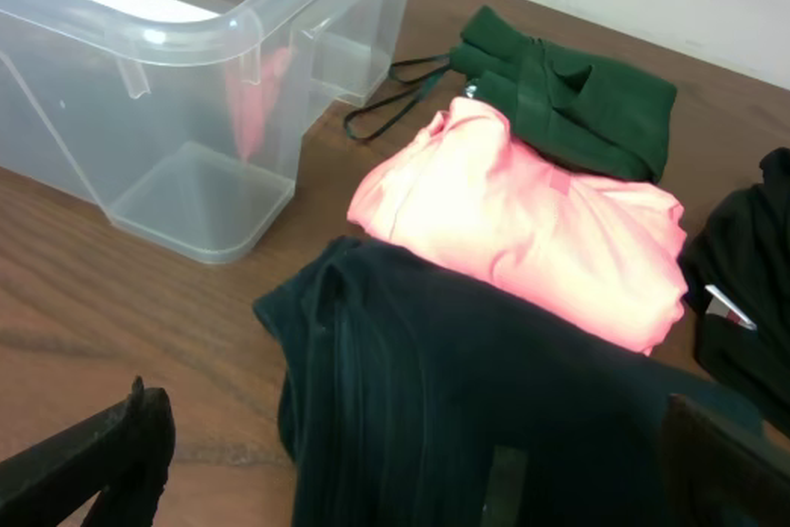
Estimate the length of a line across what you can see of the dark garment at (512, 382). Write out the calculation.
Actual size ≈ 17.4 cm
Endpoints: (286, 382), (710, 382)
Size in pixels = 710 - 286 = 424 px
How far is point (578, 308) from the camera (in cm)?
23.2
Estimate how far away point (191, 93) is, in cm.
17.6
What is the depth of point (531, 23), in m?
0.508
